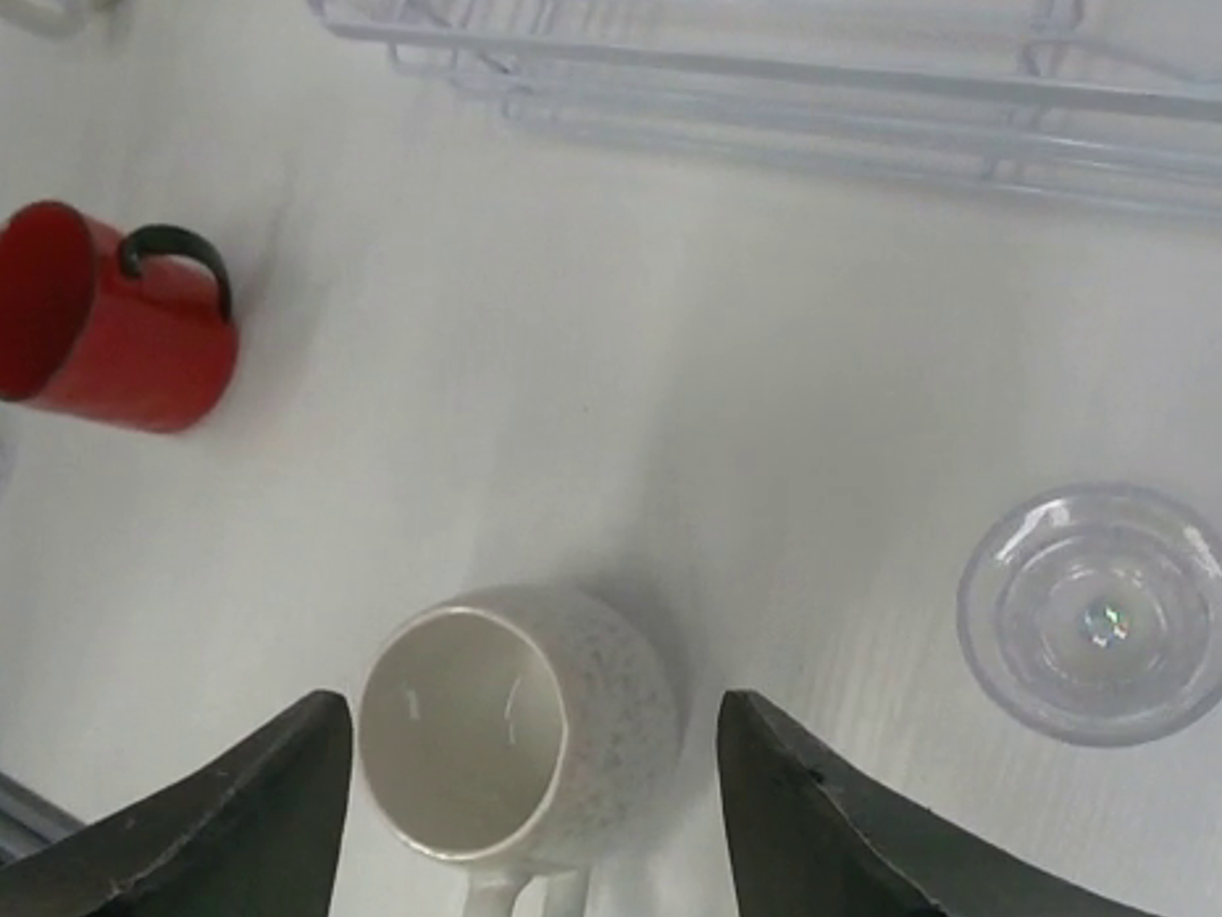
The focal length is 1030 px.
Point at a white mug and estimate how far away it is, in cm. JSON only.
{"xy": [519, 731], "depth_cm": 38.5}
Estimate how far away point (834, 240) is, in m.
0.358
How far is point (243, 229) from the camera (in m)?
0.501
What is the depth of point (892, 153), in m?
0.351
